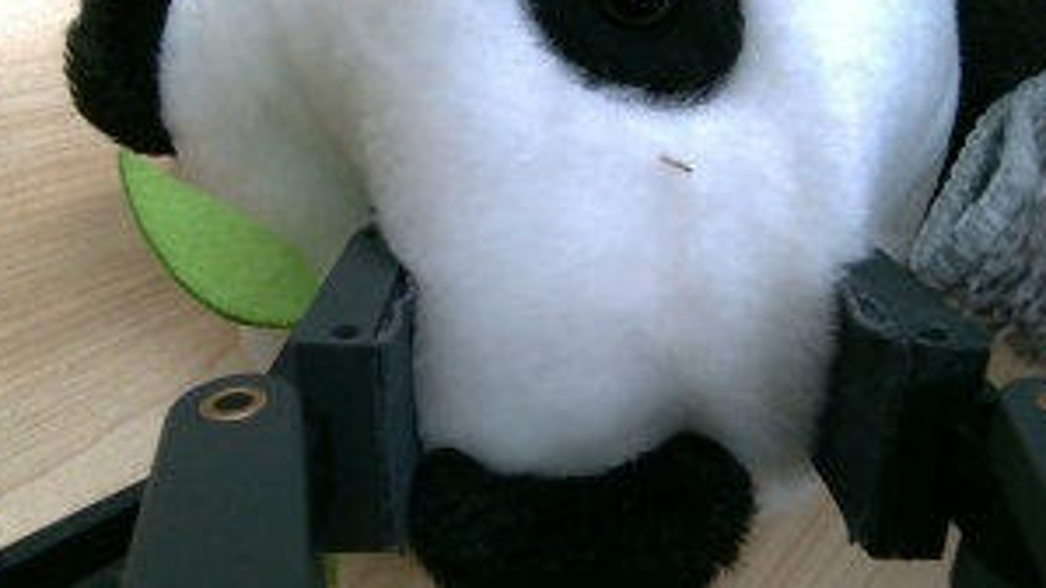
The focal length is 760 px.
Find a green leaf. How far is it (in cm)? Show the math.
Pixel: (211, 246)
Edge pixels: (179, 281), (228, 208)
Span in pixels = √((228 − 179)² + (281 − 208)²) = 88 px
Physical span ≈ 1.4 cm
Distance from the camera = focal length × physical span ÷ span in pixels = 760 × 1.4 ÷ 88 = 12.1 cm
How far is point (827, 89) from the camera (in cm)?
9.2
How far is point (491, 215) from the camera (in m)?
0.092
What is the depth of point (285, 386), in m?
0.072
